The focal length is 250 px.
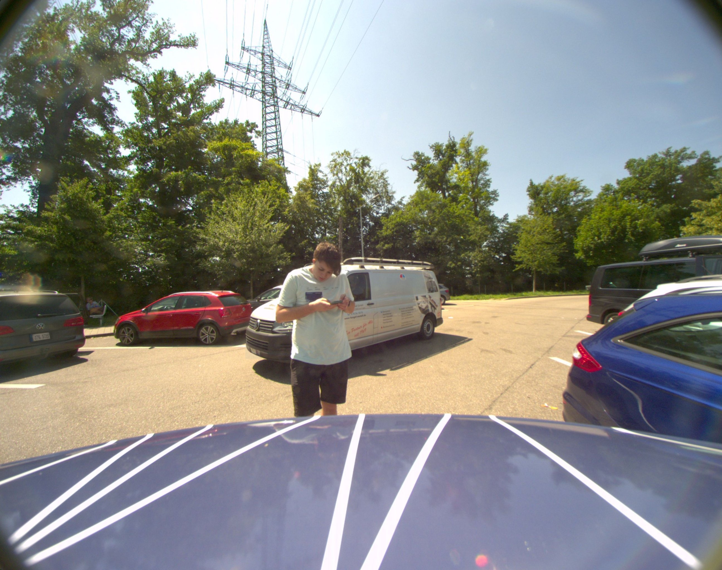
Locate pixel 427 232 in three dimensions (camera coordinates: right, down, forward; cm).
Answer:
(799, -672, 3093)

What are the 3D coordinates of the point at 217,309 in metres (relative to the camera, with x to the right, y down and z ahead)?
(-3.97, 0.60, 6.95)

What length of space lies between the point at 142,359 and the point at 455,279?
2998cm

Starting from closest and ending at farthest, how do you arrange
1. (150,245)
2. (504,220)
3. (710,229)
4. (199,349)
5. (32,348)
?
(32,348)
(199,349)
(710,229)
(150,245)
(504,220)

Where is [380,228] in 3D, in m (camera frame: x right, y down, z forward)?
(2.20, -6.98, 29.94)

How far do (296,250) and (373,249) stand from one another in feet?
28.7

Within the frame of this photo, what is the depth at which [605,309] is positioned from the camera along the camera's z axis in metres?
6.74

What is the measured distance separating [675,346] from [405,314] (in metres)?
4.65

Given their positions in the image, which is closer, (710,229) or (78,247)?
(78,247)

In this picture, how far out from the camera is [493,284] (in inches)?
1429

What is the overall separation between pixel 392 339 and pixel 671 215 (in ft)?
236

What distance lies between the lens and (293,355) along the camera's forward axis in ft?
6.01

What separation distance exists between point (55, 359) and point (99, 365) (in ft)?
2.30

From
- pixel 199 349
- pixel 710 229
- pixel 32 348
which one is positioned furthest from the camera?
pixel 710 229

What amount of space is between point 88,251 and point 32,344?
30.9 feet

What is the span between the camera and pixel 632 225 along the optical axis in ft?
78.0

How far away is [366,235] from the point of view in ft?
100

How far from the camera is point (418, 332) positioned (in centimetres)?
644

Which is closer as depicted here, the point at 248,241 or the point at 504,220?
the point at 248,241

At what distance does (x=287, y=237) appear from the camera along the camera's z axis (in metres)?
24.1

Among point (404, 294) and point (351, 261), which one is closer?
point (404, 294)

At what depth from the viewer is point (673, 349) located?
138cm

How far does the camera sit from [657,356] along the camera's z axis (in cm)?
141
